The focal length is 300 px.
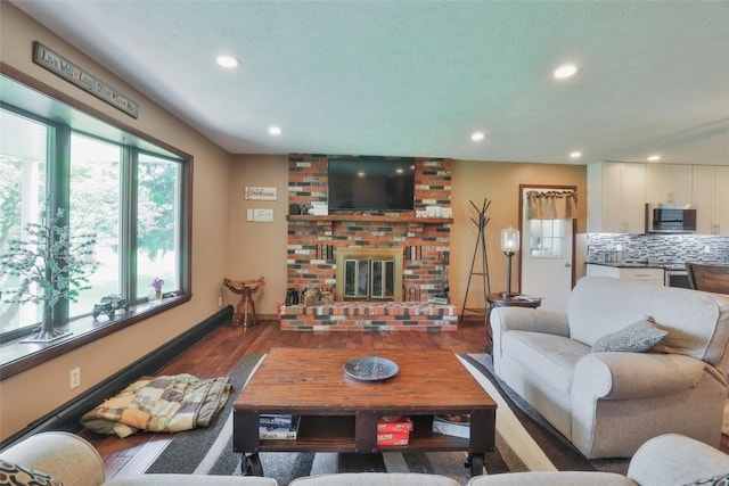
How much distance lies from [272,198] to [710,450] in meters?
4.32

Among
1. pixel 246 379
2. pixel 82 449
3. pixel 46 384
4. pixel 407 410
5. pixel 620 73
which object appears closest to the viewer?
pixel 82 449

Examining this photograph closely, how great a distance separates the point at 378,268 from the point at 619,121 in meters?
3.04

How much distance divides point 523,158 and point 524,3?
322 cm

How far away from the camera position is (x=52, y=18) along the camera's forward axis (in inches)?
63.2

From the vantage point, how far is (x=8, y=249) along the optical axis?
1745mm

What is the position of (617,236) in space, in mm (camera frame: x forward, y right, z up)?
(4609, 3832, 103)

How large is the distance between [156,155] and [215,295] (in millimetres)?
1822

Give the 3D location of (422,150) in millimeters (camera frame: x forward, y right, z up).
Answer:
(3951, 746, 1196)

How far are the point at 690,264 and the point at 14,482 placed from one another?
3.96 m

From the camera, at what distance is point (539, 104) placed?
251 centimetres

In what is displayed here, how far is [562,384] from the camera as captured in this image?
174cm

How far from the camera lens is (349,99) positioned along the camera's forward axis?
2471mm

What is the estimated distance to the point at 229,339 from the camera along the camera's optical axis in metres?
3.43

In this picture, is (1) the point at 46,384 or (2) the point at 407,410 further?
(1) the point at 46,384

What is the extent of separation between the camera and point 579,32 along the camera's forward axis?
64.3 inches

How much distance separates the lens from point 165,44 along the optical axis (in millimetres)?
1782

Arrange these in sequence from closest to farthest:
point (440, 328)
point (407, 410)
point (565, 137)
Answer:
point (407, 410) < point (565, 137) < point (440, 328)

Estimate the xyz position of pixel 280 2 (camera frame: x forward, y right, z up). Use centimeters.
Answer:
(145, -40, 114)

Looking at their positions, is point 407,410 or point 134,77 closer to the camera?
point 407,410

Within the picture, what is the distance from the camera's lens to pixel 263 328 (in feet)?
12.8

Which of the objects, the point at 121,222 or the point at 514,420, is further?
the point at 121,222

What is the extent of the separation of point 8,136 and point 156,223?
4.26 feet
